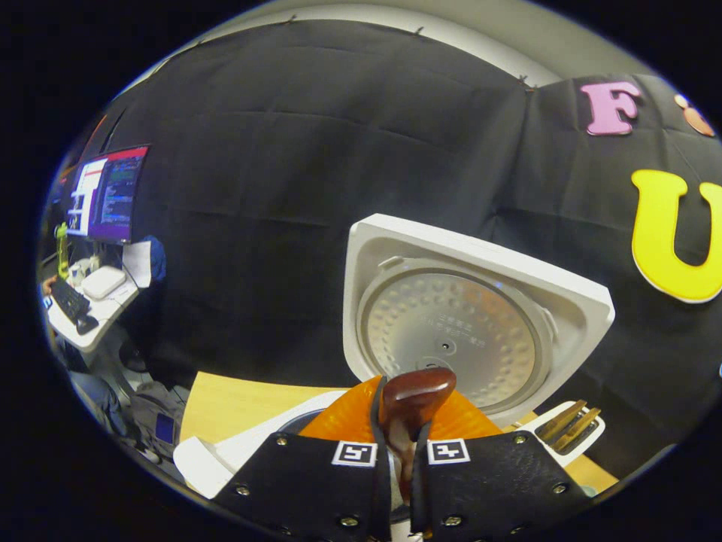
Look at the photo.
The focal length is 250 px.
Between the wooden spoon @ (411, 399) and pixel (396, 272), what's the distance? -> Approximately 4.9 inches
the wooden spoon @ (411, 399) vs pixel (357, 102), which is further away -> Pixel (357, 102)
Report the point-to-point distance between pixel (338, 122) and pixel (261, 216). -> Approximately 18.8 inches
Tell me the distance from the viewpoint to pixel (388, 279). -> Approximately 7.8 inches
the camera and pixel (396, 272) less than 10 inches apart? Answer yes or no. -> Yes
Determine the distance from pixel (426, 268) to pixel (357, 102). -> Approximately 34.0 inches
